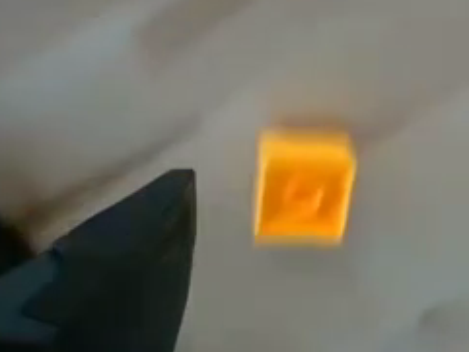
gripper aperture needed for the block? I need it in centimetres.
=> 3.5 centimeters
